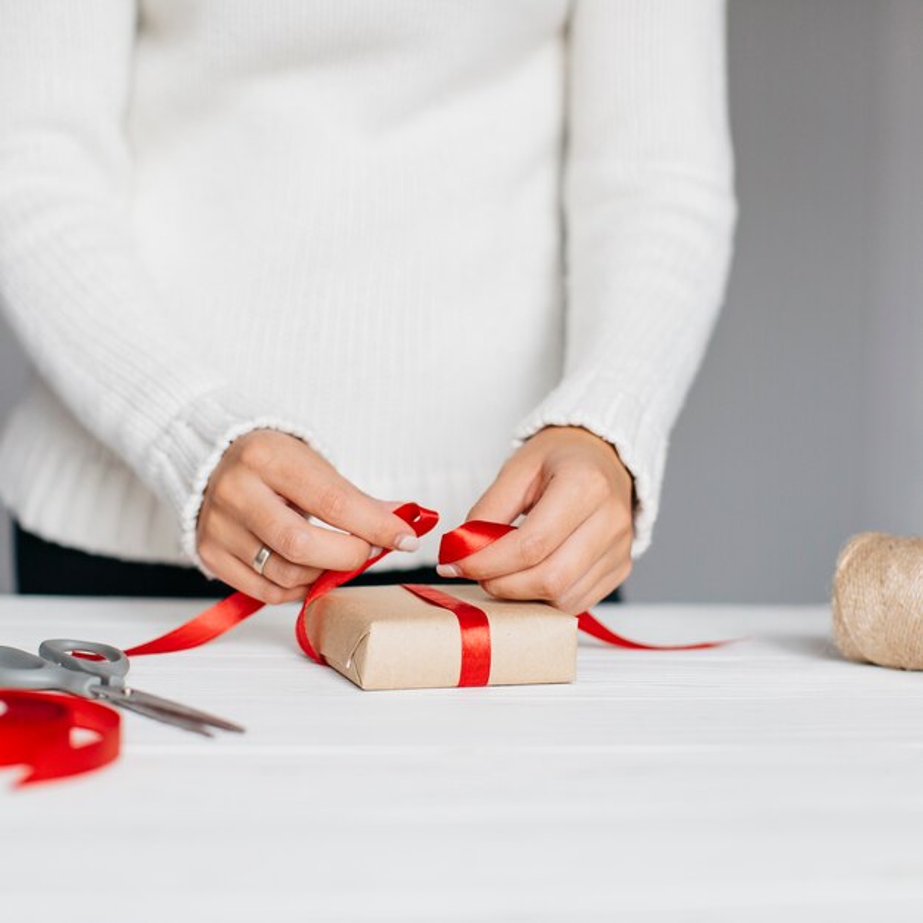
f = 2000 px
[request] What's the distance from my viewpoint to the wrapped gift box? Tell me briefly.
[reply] Maybe 3.8 feet.
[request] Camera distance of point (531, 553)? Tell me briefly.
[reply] 4.1 feet.
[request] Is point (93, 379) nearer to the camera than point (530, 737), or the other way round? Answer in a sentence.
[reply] That's point (530, 737).
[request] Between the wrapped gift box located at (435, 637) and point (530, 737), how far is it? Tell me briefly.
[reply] ~0.4 feet
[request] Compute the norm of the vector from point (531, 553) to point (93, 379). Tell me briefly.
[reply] About 1.3 feet.
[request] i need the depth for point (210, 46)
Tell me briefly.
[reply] About 5.3 feet.
